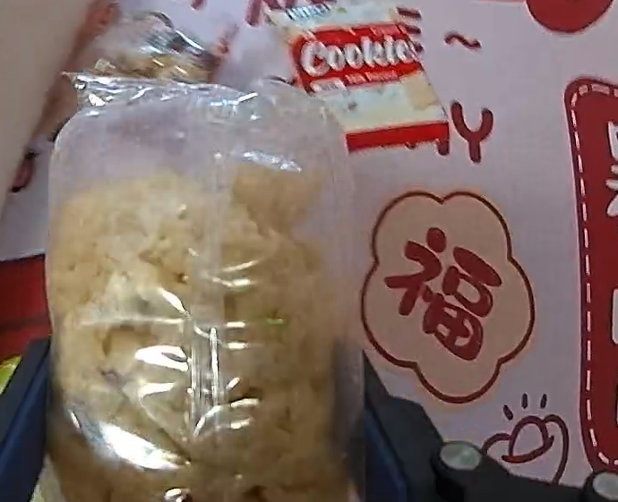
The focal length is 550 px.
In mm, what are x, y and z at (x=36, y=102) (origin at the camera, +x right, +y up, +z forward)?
(-118, 65, 213)

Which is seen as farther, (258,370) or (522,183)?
(522,183)

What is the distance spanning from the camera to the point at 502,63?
0.268 m

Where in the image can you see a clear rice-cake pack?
[201, 306]

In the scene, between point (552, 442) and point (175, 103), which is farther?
point (552, 442)

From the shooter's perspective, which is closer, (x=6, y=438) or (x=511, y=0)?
(x=6, y=438)

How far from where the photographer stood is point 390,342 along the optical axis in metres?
0.216

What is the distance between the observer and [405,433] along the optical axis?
0.288 feet

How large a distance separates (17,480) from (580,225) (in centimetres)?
25.0

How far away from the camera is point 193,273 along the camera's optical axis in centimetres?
9.3

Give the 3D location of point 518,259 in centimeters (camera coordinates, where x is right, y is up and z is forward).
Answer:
(9.4, -0.5, 23.4)

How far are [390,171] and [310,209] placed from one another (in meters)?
0.149

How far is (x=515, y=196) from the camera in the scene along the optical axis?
0.799 ft

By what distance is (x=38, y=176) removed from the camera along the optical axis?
219 mm

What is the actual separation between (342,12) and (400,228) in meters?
0.108

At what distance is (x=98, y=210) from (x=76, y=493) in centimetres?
5.5

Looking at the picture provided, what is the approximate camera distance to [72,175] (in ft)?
0.346

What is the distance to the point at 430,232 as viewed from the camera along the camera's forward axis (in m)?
0.232
